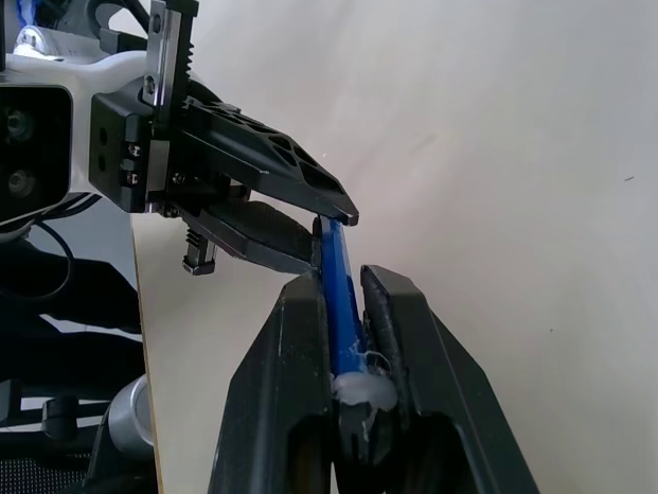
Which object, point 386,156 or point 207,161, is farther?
point 386,156

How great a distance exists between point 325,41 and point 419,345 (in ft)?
0.827

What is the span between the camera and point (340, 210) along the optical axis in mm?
119

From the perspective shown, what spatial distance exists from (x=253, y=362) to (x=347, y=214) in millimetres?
63

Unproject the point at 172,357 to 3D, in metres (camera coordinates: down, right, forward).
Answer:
(0.065, -0.092, 0.244)

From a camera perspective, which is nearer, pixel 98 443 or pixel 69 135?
pixel 69 135

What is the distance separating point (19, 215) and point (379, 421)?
0.142 metres

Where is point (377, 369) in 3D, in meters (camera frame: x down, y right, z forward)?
(0.020, 0.008, 0.068)

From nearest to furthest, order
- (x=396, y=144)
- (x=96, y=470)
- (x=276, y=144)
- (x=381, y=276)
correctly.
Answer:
1. (x=381, y=276)
2. (x=276, y=144)
3. (x=396, y=144)
4. (x=96, y=470)

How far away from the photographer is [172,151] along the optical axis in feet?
0.468

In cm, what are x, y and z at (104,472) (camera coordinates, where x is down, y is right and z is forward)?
(20.0, -19.9, 36.4)

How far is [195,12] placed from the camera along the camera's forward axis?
0.423 ft

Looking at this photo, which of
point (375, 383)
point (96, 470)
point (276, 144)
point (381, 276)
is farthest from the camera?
point (96, 470)

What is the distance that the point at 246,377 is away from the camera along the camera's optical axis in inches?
2.51

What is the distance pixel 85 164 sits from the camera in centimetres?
15.8

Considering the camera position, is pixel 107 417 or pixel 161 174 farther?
pixel 107 417

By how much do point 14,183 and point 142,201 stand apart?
40 millimetres

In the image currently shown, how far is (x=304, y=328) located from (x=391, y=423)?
0.020 meters

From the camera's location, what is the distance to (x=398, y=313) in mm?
73

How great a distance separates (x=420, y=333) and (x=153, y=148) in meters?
0.111

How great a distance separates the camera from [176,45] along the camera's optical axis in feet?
0.424

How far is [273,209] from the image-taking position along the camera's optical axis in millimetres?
148

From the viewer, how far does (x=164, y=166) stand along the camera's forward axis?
0.468ft
